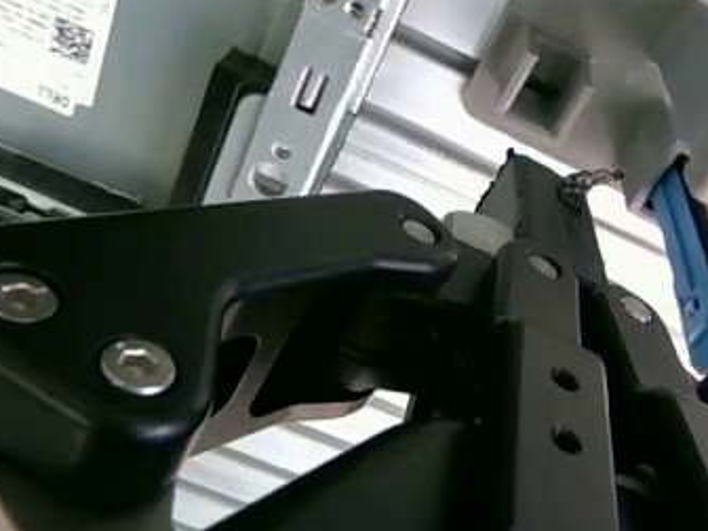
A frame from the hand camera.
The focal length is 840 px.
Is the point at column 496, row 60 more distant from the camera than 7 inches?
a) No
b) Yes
b) Yes
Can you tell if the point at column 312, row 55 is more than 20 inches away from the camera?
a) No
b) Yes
a) No
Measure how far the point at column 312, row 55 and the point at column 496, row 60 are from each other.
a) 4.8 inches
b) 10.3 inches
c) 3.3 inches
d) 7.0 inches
d) 7.0 inches
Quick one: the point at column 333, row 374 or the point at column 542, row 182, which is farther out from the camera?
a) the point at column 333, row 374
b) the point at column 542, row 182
b) the point at column 542, row 182
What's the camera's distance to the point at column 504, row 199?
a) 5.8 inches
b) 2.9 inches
a) 5.8 inches
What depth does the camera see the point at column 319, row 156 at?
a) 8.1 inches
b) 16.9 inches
a) 8.1 inches
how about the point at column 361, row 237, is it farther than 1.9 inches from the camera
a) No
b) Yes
b) Yes
